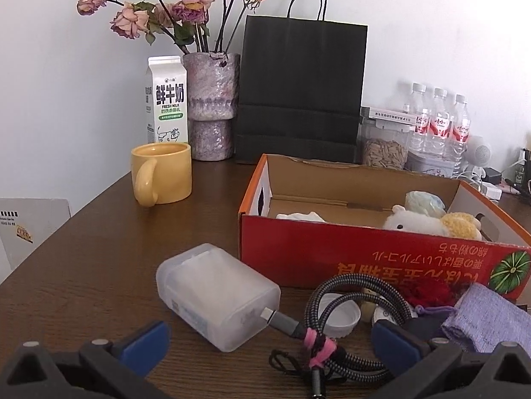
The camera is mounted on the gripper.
- hey, quick one: if someone slid the black paper bag seen at x=299, y=91 over to the purple fabric pouch seen at x=489, y=323, would it be getting closer to the camera or farther from it?
- closer
- Which way, up or down in the image, would the plush sheep seen at x=426, y=223 have to slide to end up at the milk carton seen at x=165, y=100?
- up
- Given that the plush sheep seen at x=426, y=223 won't move, must the frosted plastic case seen at x=216, y=296 go left or right to reach it?
- right
- The milk carton seen at x=165, y=100 is fixed. To meet it, should the red cardboard box seen at x=383, y=260 go farther from the camera or closer to the camera? Reply with one of those two words.
- farther
- Where the milk carton seen at x=165, y=100 is the reference, is the red cardboard box seen at x=383, y=260 right or left of it in the photo?
- right
- Based on the photo, is the frosted plastic case seen at x=216, y=296 too wide to grip with fingers that open to 4.6 centimetres? (yes/no)
- yes
- To reach the black paper bag seen at x=299, y=91, which way would the purple fabric pouch seen at x=489, y=323 need to slide across the image, right or left?
- left
